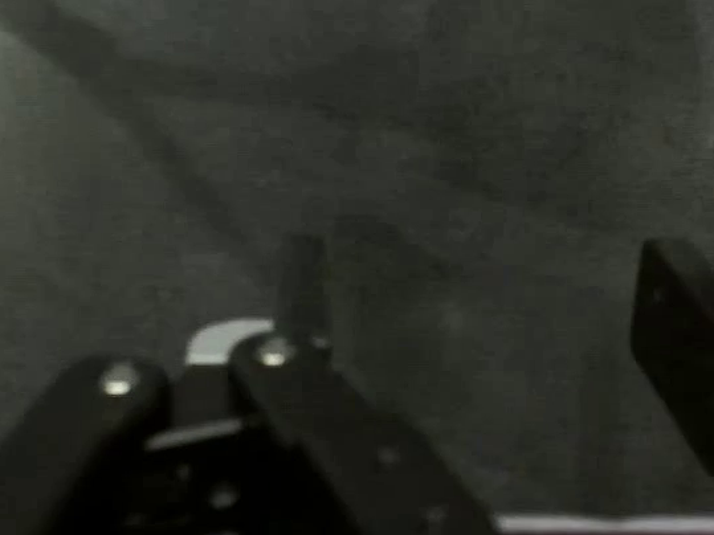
Question: How much distance separates the camera from the spot at pixel [102, 306]? Give it in inches.
Answer: roughly 7.7 inches

Question: How much distance separates the camera from the spot at pixel [706, 74]? Give it in inches.
Answer: roughly 7.5 inches

Question: How much distance separates the camera from the spot at pixel [551, 92]? Give it in inches.
Answer: roughly 7.5 inches

Question: How much distance separates the camera from the spot at pixel [192, 54]? Give it in inches.
Answer: roughly 7.2 inches

Question: How much distance separates the camera from the spot at pixel [546, 187]? Give it in inches.
Answer: roughly 7.7 inches

Question: How much distance separates the camera from the spot at pixel [109, 342]? Give it in inches.
Answer: roughly 7.8 inches

Question: So how far away from us is the spot at pixel [224, 142] in this picture? Give it in inches.
Answer: roughly 7.4 inches

